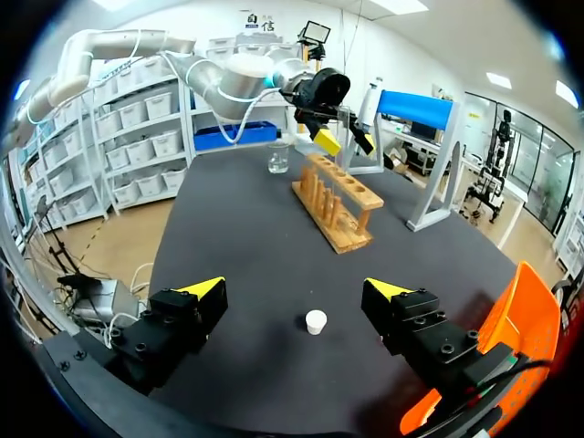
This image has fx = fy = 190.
In the actual world, the surface at (395, 88) is how far from the surface at (291, 187)? Use millimetres. No need to be exact. 3449
Which is the more faraway one, the surface at (291, 187) or the surface at (340, 77)? surface at (291, 187)
Distance of the surface at (164, 223) from camera < 1000 millimetres? Reply YES or NO. NO
Tell me how far into the scene the surface at (348, 87) sits, measured from the camera. Use millimetres. No need to be exact. 289
Compute the depth of the surface at (286, 213) in camera coordinates. Use millimetres. No need to be exact. 385
Camera-to-surface at (395, 88) range? Use millimetres. No need to be exact. 2533
